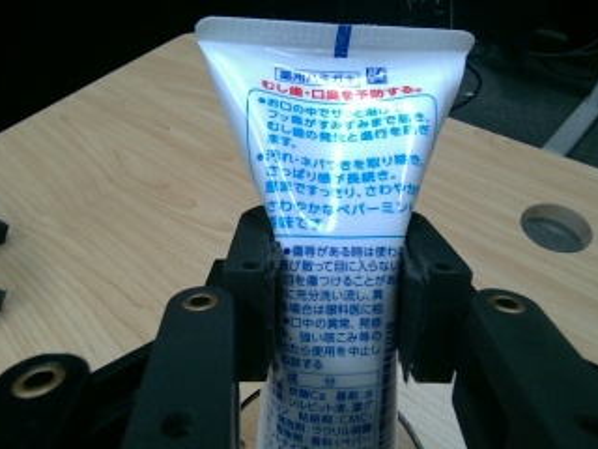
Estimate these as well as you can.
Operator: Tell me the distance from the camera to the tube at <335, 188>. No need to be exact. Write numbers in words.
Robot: nine centimetres
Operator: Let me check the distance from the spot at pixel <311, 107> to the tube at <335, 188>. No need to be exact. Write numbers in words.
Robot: two centimetres
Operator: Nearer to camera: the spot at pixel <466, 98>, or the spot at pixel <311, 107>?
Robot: the spot at pixel <311, 107>
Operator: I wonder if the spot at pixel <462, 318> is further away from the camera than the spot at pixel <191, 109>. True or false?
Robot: false
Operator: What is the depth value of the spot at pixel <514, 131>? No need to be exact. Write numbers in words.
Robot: one hundred thirty-seven centimetres
